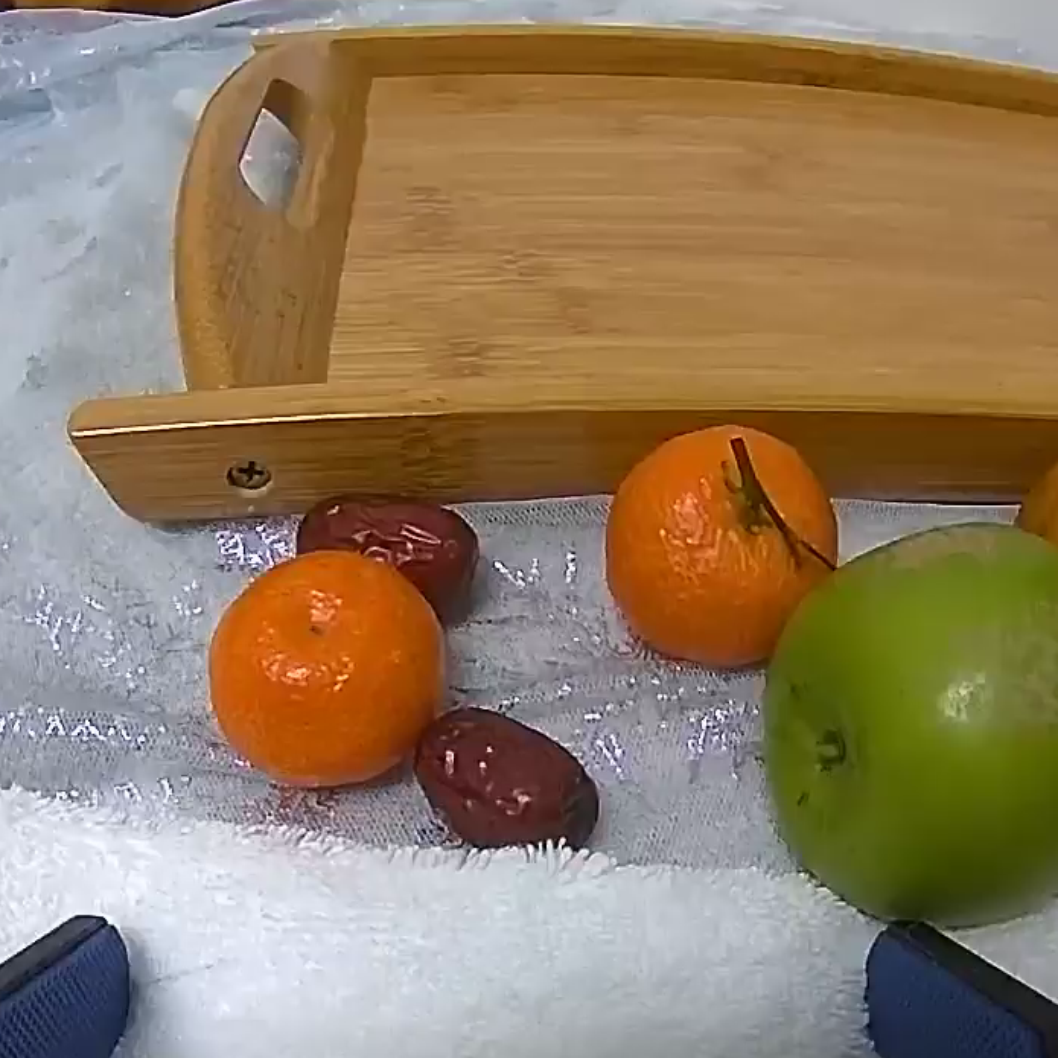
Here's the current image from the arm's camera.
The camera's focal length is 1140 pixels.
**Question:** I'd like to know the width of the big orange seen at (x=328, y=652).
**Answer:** about 3.5 centimetres

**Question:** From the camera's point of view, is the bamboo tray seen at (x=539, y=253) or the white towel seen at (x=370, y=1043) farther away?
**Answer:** the bamboo tray

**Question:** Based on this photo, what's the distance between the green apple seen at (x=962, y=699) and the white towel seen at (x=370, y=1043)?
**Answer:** about 8.7 centimetres

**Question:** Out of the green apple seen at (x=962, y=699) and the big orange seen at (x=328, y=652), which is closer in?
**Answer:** the green apple

